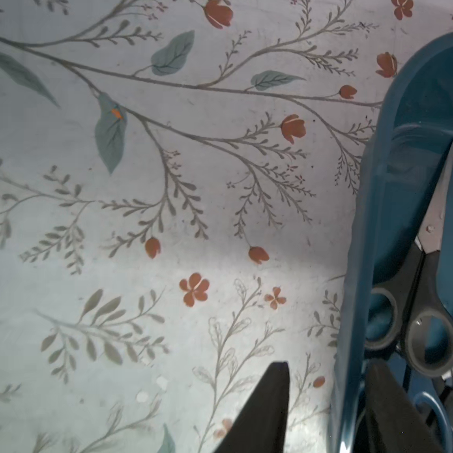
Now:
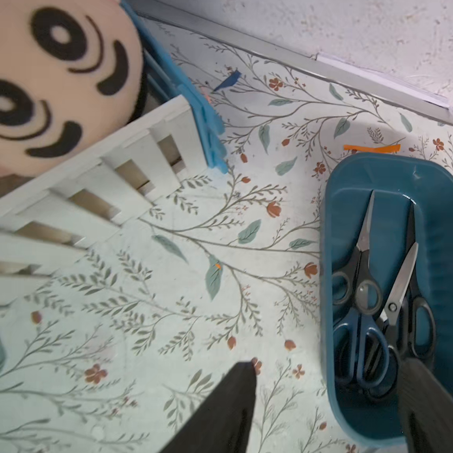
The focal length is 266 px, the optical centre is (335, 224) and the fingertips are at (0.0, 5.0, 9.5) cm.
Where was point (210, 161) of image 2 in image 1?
out of view
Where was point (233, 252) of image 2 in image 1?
[143, 90]
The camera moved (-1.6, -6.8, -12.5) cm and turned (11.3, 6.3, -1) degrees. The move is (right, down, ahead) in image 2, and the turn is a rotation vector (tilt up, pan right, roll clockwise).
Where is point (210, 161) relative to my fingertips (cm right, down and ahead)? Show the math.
Same point in image 1: out of view, so can't triangulate
Depth by eye: about 26.5 cm
Right of the camera: about -12.4 cm
Down from the camera: about -5.9 cm
Offset = (right, down, depth) - fingertips = (-12.4, -5.9, 26.5) - (0.0, 5.0, 9.5) = (-12.4, -10.9, 17.0) cm
Between the fingers? no
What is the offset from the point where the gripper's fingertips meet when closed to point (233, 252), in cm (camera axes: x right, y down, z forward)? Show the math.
Same point in image 1: (143, 90)
Lens distortion: small
With the camera's turn undone = (143, 90) rotated by (-11.3, -6.3, 1) degrees = (115, 139)
Shift in x = 115 - 233 = -118 px
Pixels from centre = 115 - 335 = -220 px
Depth = (focal length * move right - pixels from centre * move ahead) / shift = (266 * (-1.6) - (-220) * (-12.5)) / (-118) = (-425.6 - 2750) / (-118) = -3175.6 / (-118) = 26.9 cm
Right of the camera = (x - centre x) * depth / focal length = (233 - 335) * 26.9 / 266 = -10.3 cm
Down from the camera = (y - centre y) * depth / focal length = (252 - 224) * 26.9 / 266 = 2.8 cm
Offset = (right, down, depth) - fingertips = (-10.3, 2.8, 26.9) - (0.0, 5.0, 9.5) = (-10.3, -2.2, 17.4) cm
Between the fingers? no
